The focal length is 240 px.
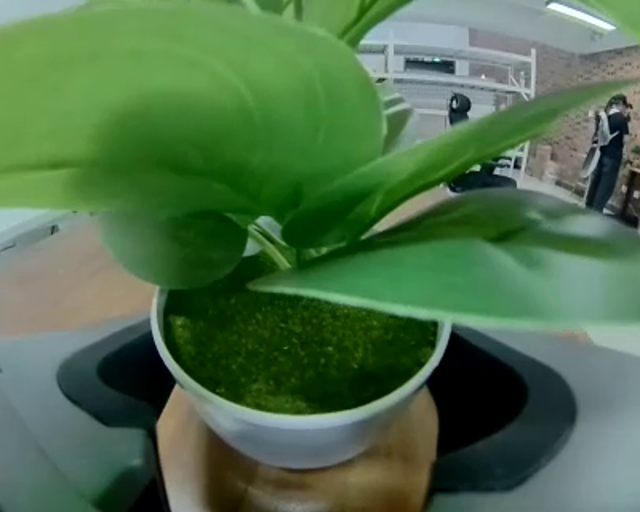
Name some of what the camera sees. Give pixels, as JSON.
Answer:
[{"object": "small white pot", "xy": [292, 424]}]

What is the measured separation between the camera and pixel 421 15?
234.4cm

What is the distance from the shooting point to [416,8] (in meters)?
2.252

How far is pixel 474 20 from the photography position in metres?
2.217

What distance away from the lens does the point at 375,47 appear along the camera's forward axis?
2.307 meters

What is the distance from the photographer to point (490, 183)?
175.9 centimetres
